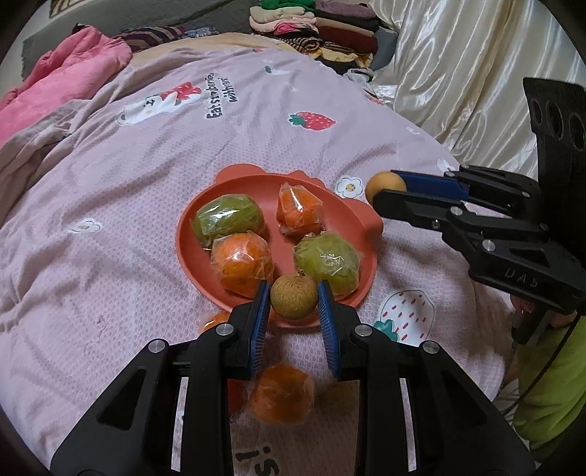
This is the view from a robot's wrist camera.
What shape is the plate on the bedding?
The plate is round, with small raised bumps on its rim.
Please report the distance between the lens and the small brown round fruit at (x=293, y=298). Answer in inches. Use a full sentence.
Relative to the camera, the small brown round fruit at (x=293, y=298) sits at a depth of 4.3 inches.
Which is farther from the spot the photo was taken from, the wrapped orange fruit at (x=282, y=394) or the small yellow-brown fruit at (x=385, y=182)? Use a full sentence.
When the wrapped orange fruit at (x=282, y=394) and the small yellow-brown fruit at (x=385, y=182) are compared by camera distance, the farther is the small yellow-brown fruit.
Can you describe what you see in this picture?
Two black grippers reach in over a bed with a pale printed sheet, one of them holding a small brown round fruit, with a reddish plate of green and orange fruit in front of them and folded clothes in the background.
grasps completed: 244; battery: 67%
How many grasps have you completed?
244 grasps
What's the depth to the coral plate at (x=184, y=234) in inches? Use a full sentence.
From where the picture was taken, the coral plate at (x=184, y=234) is about 6.3 inches away.
